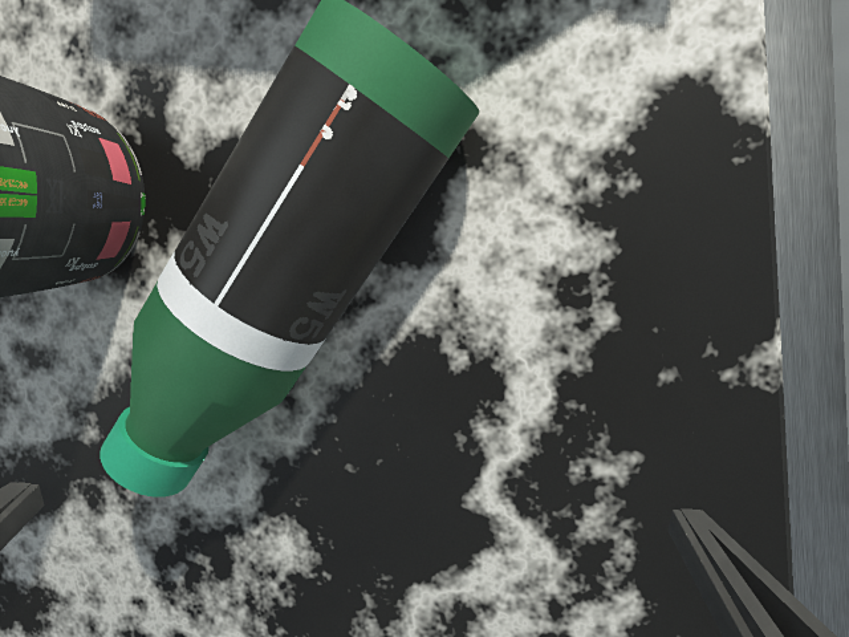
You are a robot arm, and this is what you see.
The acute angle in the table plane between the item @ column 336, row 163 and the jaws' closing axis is 56°.
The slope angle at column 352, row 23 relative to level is 13°.
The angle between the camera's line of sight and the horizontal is 76°.
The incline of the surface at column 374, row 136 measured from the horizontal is 29°.
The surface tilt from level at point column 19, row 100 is 88°.
